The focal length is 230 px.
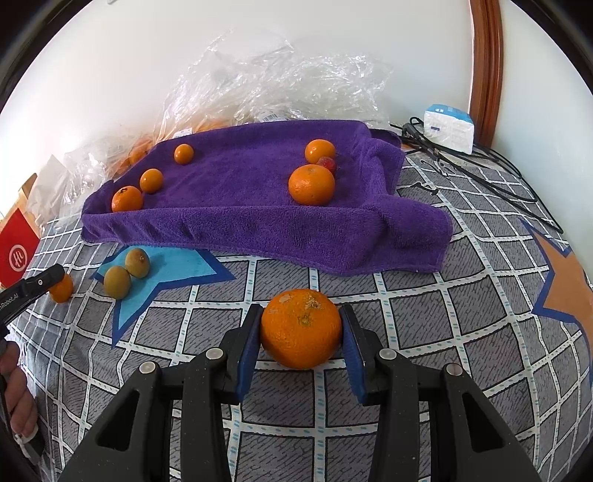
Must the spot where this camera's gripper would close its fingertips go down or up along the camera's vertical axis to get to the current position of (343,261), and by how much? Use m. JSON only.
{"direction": "up", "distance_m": 0.031}

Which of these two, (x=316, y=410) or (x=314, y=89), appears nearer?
(x=316, y=410)

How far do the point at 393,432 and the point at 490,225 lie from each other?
0.689 feet

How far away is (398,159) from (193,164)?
0.889 feet

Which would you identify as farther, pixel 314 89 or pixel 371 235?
pixel 314 89

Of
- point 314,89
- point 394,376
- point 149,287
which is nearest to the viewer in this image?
point 394,376

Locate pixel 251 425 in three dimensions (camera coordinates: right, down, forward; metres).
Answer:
(-0.025, 0.087, 0.089)

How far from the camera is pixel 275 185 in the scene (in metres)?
0.217

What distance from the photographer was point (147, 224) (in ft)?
0.541

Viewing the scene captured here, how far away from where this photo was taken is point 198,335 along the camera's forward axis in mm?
126

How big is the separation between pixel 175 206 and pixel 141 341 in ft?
0.494

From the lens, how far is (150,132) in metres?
0.376

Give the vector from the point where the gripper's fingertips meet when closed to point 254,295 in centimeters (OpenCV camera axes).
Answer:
(-3.1, -0.9, 1.5)

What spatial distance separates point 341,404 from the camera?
0.312ft

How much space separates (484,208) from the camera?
180 millimetres

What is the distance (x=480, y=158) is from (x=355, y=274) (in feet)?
1.148

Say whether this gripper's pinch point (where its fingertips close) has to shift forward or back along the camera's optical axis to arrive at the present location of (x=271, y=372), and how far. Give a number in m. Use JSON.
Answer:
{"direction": "back", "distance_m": 0.020}

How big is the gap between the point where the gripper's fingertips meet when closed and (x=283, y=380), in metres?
0.039

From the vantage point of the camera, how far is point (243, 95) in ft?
1.121

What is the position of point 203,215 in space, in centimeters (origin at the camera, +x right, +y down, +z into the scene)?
(-6.9, -2.6, 14.9)

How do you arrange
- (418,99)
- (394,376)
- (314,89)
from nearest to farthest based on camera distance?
(394,376), (314,89), (418,99)

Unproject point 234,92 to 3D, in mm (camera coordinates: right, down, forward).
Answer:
(-124, -298, 338)

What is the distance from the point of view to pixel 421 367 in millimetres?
70

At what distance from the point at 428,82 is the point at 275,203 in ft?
1.498

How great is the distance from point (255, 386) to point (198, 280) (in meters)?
0.089

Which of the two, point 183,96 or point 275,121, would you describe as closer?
point 275,121

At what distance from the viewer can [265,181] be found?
0.740 feet
